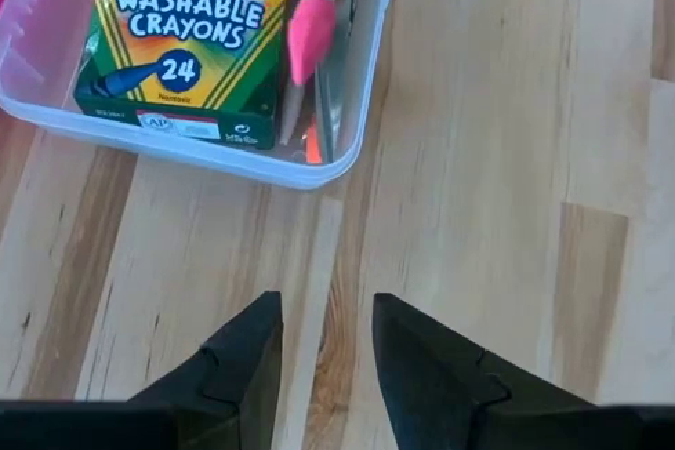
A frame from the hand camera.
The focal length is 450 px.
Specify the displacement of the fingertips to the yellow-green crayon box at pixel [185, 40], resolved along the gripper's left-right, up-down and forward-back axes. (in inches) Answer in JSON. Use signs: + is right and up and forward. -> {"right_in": -1.9, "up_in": 2.6, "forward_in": 3.0}
